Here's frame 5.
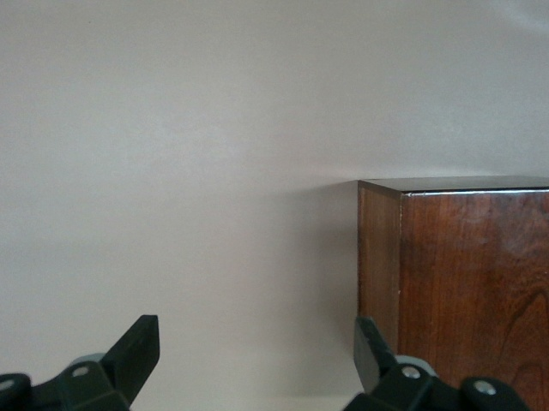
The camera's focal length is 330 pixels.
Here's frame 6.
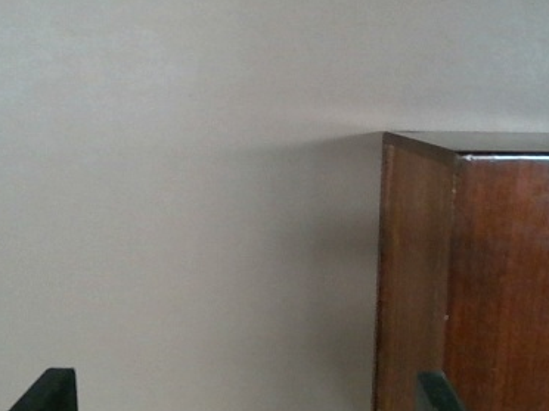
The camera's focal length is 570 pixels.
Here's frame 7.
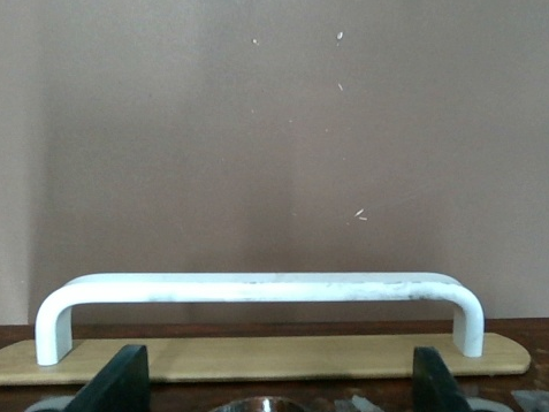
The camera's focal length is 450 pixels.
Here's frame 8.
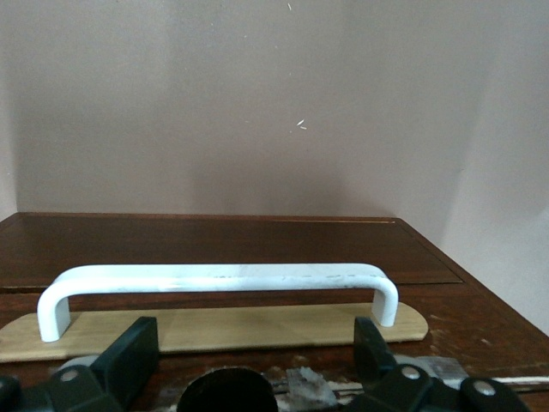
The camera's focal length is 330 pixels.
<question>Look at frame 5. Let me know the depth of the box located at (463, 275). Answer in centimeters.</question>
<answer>It's 36.8 cm away.</answer>
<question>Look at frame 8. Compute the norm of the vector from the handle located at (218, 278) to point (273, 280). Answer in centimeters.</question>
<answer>2.4 cm or so.</answer>
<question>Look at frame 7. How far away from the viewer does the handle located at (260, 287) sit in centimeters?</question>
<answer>Maybe 17.4 cm.</answer>
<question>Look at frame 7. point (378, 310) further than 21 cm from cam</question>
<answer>yes</answer>
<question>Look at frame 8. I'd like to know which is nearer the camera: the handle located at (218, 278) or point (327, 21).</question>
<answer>Looks like the handle located at (218, 278).</answer>
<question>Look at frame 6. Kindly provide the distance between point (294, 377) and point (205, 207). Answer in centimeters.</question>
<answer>Around 21.0 cm.</answer>
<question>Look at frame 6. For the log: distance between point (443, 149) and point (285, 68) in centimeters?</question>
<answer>Straight line: 21.8 cm.</answer>
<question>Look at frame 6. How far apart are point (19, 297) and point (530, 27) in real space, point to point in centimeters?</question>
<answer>My estimate is 59.1 cm.</answer>
